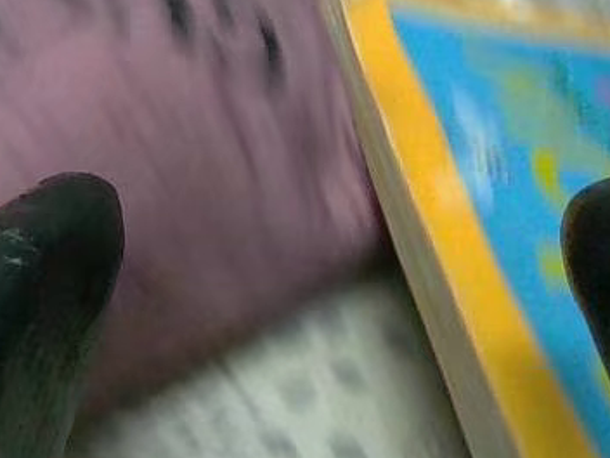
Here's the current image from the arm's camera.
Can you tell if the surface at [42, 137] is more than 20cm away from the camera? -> nope
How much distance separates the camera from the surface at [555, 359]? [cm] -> Roughly 13.3cm.
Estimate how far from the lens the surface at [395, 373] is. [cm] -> Looks like 15.7cm.
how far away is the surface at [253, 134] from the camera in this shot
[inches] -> Maybe 5.4in.
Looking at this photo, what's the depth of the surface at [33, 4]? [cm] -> The depth is 13.5cm.
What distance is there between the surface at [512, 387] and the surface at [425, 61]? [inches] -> About 3.6in apart.
